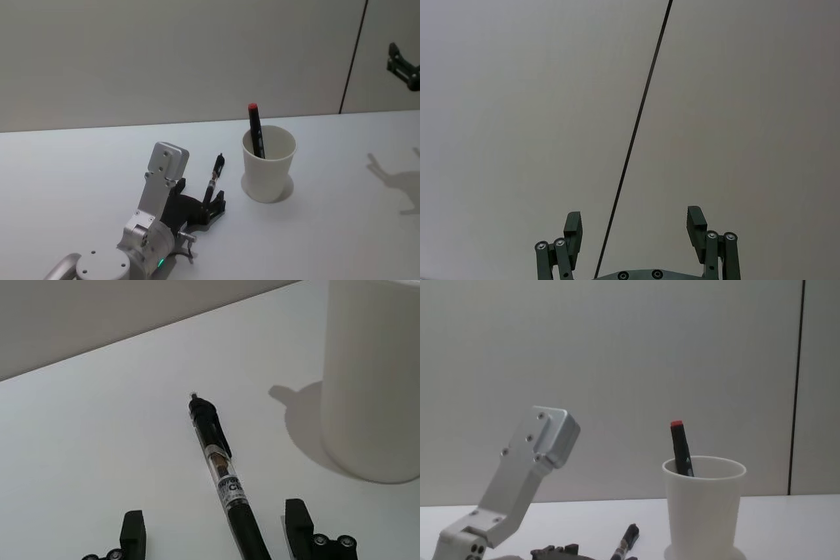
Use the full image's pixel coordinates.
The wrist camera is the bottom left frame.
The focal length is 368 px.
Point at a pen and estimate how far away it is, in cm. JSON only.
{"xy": [223, 479], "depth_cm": 19.9}
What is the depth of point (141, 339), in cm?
31.6
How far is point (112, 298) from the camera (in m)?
0.30
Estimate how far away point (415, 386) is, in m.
0.15
